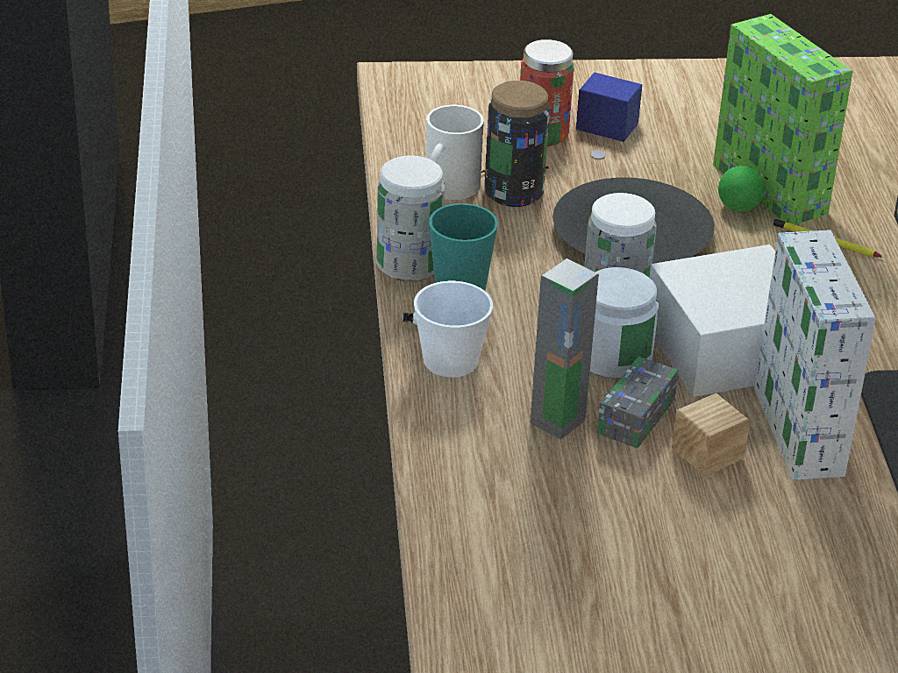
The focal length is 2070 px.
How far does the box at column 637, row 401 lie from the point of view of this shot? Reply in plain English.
The distance between the camera and the box at column 637, row 401 comes out to 218 cm.
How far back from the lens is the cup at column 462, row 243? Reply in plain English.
The z-distance from the camera to the cup at column 462, row 243 is 230 cm.
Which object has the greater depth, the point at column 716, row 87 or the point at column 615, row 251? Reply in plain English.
As for the point at column 716, row 87 and the point at column 615, row 251, the farther away is the point at column 716, row 87.
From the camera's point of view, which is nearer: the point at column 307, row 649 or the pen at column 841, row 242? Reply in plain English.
Out of the point at column 307, row 649 and the pen at column 841, row 242, closest to the camera is the pen at column 841, row 242.
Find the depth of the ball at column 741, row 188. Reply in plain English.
Relative to the camera, the ball at column 741, row 188 sits at a depth of 252 cm.
